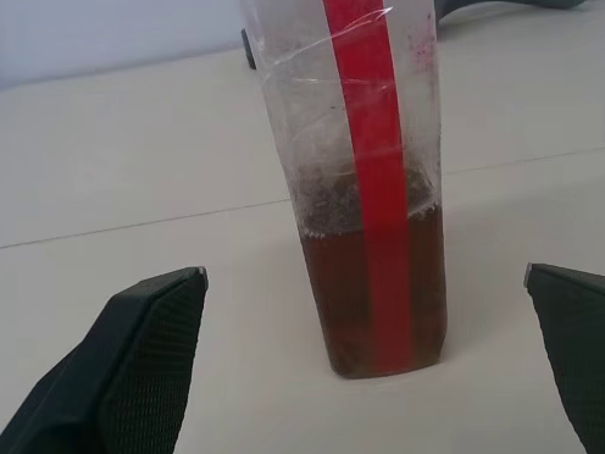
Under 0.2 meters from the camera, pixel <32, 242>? No.
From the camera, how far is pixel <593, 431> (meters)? Approx. 0.074 meters.
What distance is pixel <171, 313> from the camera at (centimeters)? Approx. 8.2 centimeters.
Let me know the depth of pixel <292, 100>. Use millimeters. Approx. 125 millimeters.
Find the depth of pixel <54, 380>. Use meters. Approx. 0.064 meters.
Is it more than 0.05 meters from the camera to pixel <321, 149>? Yes.
